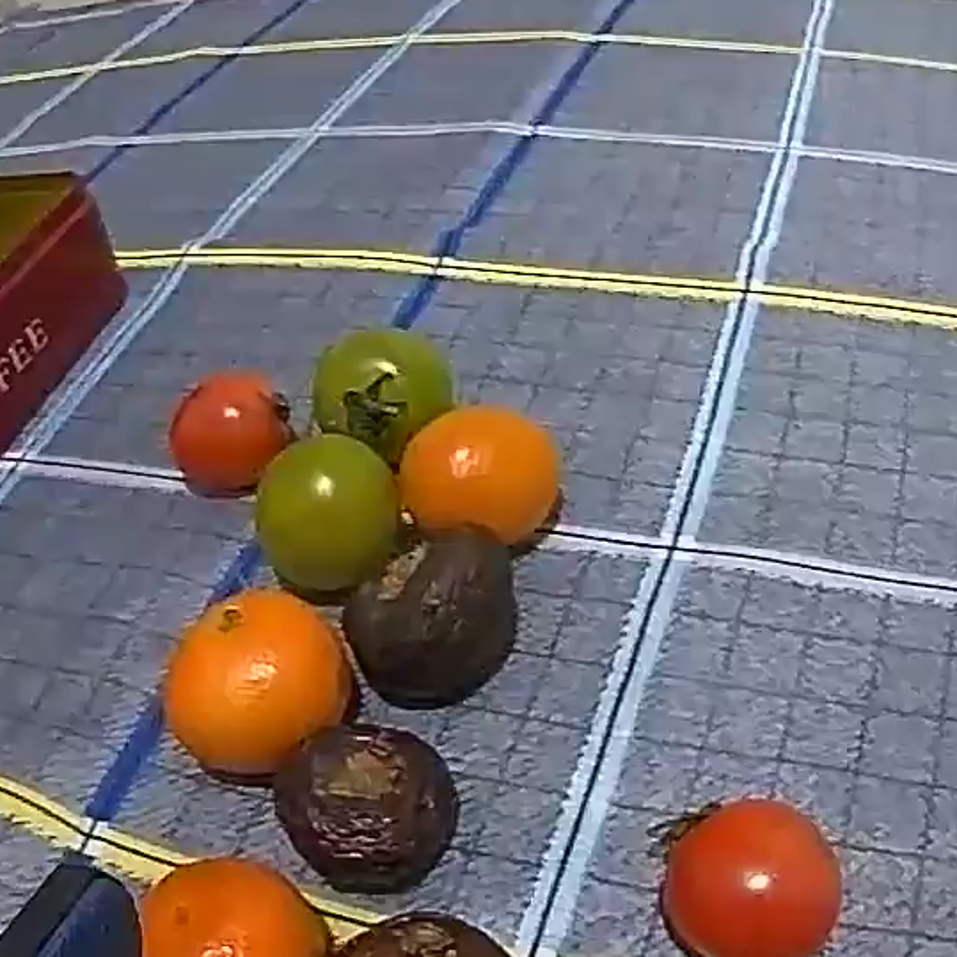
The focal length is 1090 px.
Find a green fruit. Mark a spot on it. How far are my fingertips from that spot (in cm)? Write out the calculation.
Where the fingertips would meet: at (604, 858), depth ≈ 12.9 cm
Green fruit: at (324, 510), depth ≈ 24.2 cm
Forward = object depth − fingertip depth = 24.2 − 12.9 = 11.3 cm
Right of the fingertips ≈ -6.3 cm
Down from the fingertips ≈ -4.7 cm
Straight-line distance = √(forward² + right² + down²) = √(11.3² + (-6.3)² + (-4.7)²) = 13.8 cm
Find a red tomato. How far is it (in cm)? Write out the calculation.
Location: (748, 870)
Opposite edges: (663, 886), (840, 886)
Apparent span = 840 − 663 = 177 px
True span ≈ 3.1 cm
Distance = focal length × true span ÷ apparent span = 1090 × 3.1 ÷ 177 = 19.1 cm
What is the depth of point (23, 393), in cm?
31.8
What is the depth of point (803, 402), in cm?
29.7
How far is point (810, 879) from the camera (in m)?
0.178
